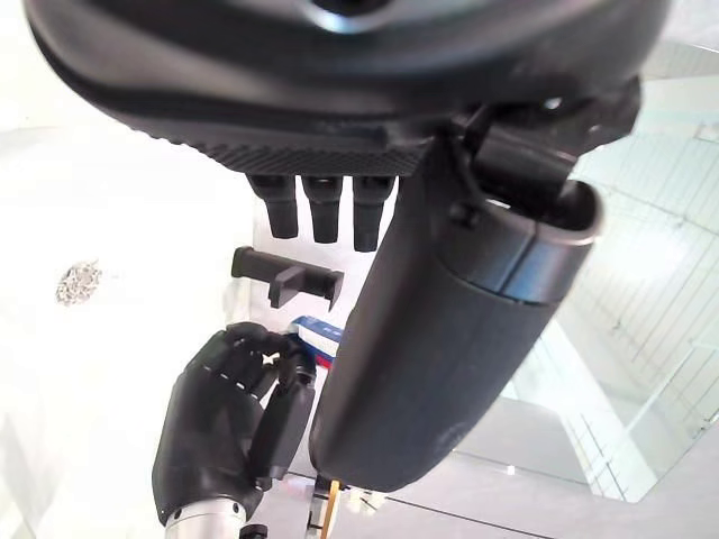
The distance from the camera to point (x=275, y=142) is 52 mm.
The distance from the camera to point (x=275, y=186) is 137 mm.
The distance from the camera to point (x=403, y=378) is 66 mm.
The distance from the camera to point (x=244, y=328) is 290 mm.
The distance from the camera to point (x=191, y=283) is 537 mm.
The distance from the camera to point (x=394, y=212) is 66 mm.
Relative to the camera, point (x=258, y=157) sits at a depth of 65 mm.
